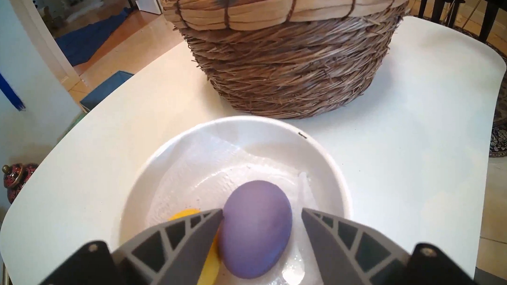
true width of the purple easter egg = 38 mm
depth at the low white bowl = 142 mm
